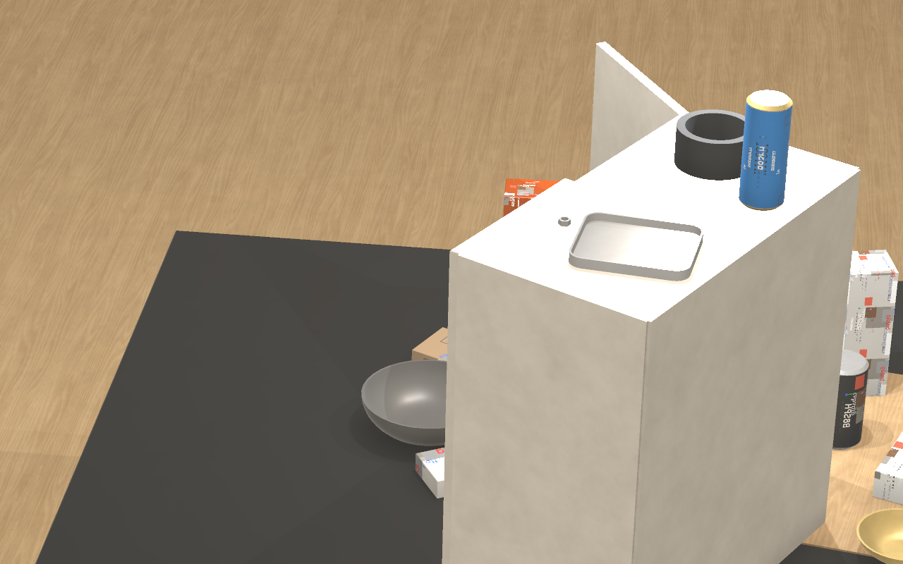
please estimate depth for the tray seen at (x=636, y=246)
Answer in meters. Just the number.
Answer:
3.23
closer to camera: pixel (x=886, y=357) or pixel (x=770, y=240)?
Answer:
pixel (x=770, y=240)
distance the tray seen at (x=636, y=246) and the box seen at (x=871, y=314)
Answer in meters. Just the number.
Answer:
0.75
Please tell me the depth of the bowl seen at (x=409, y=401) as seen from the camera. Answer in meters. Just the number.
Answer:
3.89
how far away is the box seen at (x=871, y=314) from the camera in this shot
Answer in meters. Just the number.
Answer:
3.88
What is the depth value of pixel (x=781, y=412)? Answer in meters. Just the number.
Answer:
3.44
